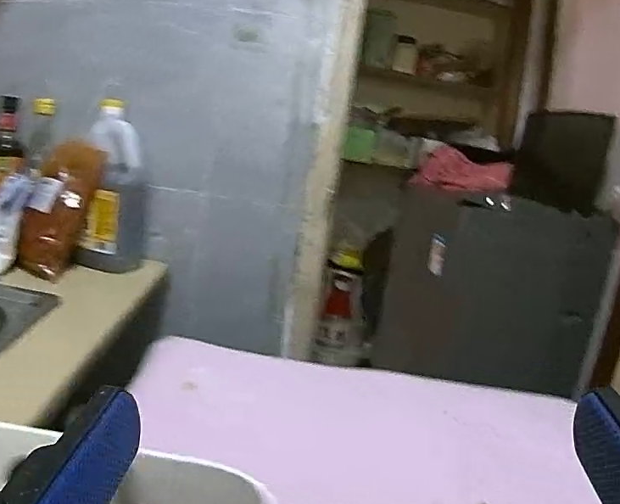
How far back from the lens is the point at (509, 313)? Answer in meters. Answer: 1.293
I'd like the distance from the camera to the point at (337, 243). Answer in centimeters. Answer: 217.0
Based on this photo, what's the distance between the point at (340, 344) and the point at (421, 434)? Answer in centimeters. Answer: 143.3
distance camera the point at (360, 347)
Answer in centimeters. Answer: 189.4
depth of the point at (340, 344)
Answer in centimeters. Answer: 185.6
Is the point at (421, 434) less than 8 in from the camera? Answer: No
